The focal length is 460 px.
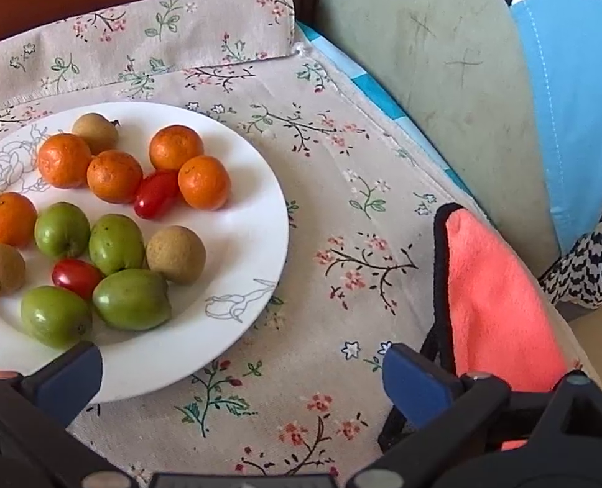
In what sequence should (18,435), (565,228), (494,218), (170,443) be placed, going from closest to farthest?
(18,435), (170,443), (565,228), (494,218)

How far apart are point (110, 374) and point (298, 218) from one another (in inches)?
5.41

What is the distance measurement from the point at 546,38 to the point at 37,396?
26.6 centimetres

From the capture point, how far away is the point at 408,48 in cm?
32.4

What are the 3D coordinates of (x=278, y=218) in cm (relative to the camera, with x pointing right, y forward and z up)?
(-1.2, 24.5, 1.4)

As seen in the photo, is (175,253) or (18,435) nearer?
(18,435)

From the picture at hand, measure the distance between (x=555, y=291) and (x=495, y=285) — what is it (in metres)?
0.19

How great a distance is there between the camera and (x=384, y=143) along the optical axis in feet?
1.05

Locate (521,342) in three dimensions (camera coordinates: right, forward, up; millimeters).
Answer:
(113, 213, -49)

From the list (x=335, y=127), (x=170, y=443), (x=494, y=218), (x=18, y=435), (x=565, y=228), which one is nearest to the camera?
(x=18, y=435)

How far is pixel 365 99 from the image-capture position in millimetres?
345

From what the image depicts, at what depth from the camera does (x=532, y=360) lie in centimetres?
20.7

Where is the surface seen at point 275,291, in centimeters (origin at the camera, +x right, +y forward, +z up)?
(-1.3, 23.2, -2.4)

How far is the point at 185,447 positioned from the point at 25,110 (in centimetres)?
27.3

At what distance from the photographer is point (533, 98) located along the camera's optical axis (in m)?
0.23

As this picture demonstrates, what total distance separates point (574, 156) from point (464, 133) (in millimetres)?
91

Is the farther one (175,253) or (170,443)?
(175,253)

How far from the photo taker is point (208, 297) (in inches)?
8.47

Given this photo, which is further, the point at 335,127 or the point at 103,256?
the point at 335,127

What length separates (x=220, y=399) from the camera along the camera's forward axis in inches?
7.78

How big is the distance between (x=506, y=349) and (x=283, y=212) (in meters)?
0.14

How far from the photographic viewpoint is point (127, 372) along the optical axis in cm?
18.4

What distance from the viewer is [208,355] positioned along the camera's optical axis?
7.57 inches
